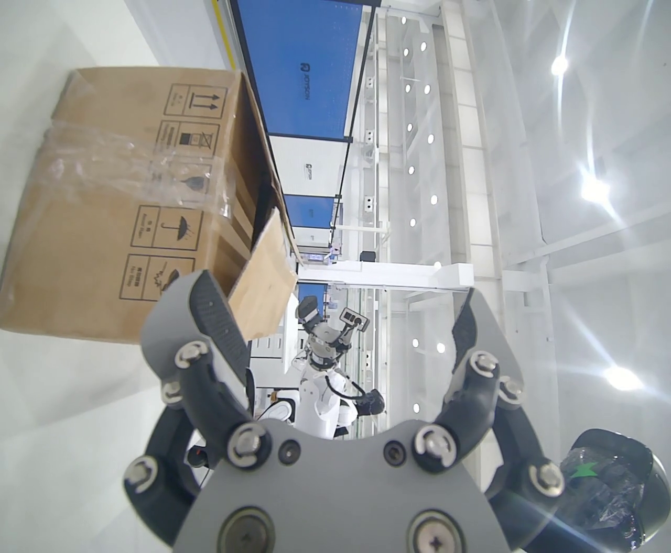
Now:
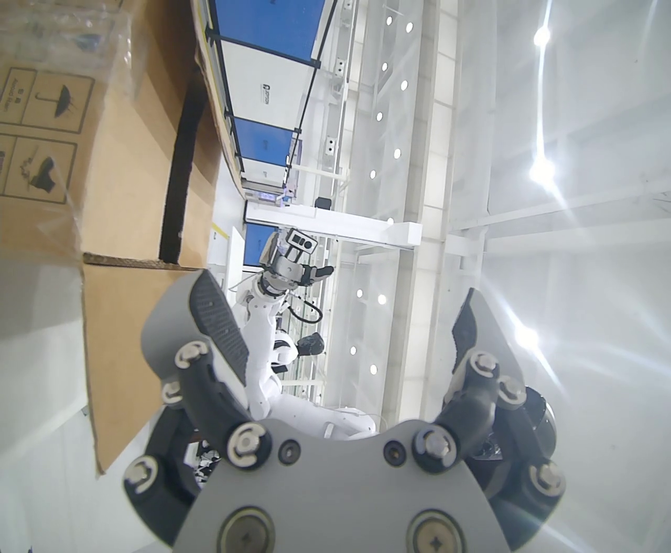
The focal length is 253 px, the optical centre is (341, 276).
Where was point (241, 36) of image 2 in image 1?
[284, 129]
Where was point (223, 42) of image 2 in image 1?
[270, 137]
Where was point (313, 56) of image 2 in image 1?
[346, 134]
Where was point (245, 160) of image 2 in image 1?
[294, 228]
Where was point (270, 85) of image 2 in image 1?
[312, 163]
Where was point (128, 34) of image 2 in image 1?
[223, 174]
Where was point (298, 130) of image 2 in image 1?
[338, 195]
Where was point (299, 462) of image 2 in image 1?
on the gripper
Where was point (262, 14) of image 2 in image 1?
[300, 110]
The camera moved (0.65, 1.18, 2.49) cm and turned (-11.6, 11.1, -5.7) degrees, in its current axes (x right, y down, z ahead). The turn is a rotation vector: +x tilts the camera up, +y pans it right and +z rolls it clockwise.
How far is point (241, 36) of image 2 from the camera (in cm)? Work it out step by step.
Same point in image 1: (284, 129)
Lens distortion: too large to triangulate
Depth ≈ 231.2 cm
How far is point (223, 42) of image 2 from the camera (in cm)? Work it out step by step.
Same point in image 1: (270, 137)
Lens distortion: too large to triangulate
Depth ≈ 238.1 cm
